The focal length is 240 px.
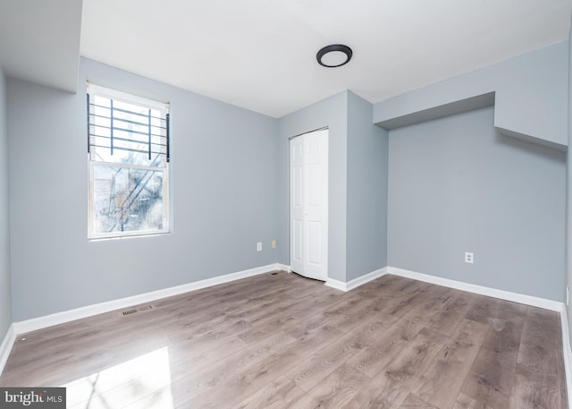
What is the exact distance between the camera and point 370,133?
11.1 ft

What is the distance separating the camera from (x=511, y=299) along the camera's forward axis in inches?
104

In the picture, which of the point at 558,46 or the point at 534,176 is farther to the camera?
the point at 534,176

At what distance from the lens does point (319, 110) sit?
10.9ft

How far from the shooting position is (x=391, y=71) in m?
2.57

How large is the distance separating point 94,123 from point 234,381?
2.65 meters

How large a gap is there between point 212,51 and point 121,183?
5.41 feet

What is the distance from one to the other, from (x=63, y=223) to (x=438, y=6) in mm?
3528

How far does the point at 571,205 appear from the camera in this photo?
1.67m

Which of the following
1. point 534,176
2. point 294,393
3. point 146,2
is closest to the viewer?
point 294,393

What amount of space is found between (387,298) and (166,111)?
3.39 metres

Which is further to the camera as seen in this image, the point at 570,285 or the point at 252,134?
the point at 252,134

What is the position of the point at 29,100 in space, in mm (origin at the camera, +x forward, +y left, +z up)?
(2066, 2204, 889)

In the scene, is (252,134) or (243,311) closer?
(243,311)

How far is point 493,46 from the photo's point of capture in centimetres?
216

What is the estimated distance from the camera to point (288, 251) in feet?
12.6

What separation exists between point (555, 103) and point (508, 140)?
0.61 meters

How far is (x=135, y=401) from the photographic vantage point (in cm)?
133

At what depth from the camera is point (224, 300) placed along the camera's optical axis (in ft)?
8.86

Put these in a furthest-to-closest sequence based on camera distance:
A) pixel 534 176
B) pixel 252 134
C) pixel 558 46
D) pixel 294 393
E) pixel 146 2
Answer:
pixel 252 134, pixel 534 176, pixel 558 46, pixel 146 2, pixel 294 393

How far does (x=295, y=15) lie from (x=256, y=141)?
2021mm

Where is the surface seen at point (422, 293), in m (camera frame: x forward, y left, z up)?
(2.87, -1.62, -1.06)

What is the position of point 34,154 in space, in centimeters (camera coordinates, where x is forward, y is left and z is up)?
(208, 218, 43)
